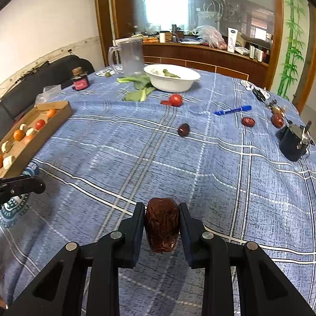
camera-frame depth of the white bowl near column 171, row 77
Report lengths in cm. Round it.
about 31 cm
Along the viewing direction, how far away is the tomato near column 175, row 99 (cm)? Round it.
about 31 cm
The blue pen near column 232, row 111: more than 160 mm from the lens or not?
yes
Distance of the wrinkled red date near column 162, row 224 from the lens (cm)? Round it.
about 10 cm
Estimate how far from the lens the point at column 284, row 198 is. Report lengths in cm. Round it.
about 16 cm
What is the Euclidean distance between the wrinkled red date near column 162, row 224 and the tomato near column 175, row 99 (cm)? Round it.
about 28 cm
